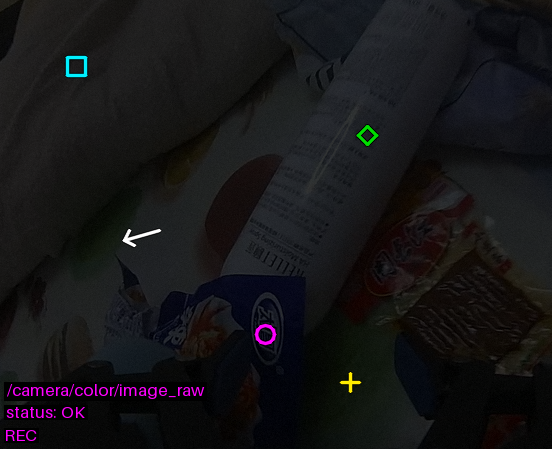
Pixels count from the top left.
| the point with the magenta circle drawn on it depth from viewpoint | 17.4 cm. |
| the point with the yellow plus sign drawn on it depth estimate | 19.0 cm. |
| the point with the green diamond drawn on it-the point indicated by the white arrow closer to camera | The point with the green diamond drawn on it. |
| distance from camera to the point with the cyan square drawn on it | 31.1 cm. |
